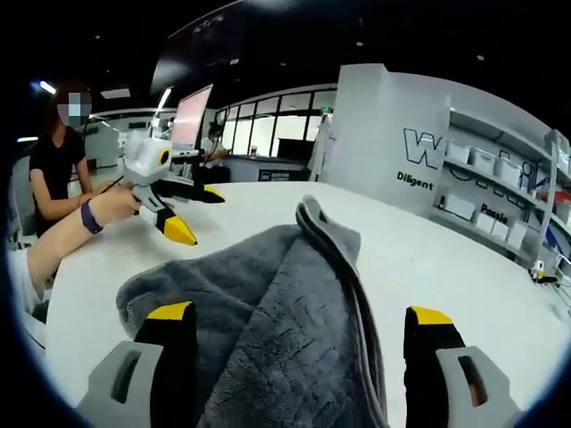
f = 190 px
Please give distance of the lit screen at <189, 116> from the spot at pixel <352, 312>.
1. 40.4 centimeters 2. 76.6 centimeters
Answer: 2.
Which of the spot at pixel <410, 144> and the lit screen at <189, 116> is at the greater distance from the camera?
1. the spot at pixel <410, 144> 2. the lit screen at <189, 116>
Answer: 1.
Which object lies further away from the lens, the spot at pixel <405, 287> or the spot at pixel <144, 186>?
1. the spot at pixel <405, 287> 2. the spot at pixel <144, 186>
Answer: 1.
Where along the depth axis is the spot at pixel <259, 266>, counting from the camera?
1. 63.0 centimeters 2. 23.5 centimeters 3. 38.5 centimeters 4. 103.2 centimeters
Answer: 2.
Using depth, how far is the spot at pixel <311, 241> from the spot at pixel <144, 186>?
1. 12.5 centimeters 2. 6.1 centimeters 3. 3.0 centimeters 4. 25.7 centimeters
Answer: 4.
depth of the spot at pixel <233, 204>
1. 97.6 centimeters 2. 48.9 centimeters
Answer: 2.
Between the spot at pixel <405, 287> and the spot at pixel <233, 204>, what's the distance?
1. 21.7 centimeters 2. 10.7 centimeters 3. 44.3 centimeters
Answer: 3.
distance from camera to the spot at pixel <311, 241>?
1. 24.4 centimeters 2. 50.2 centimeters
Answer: 1.
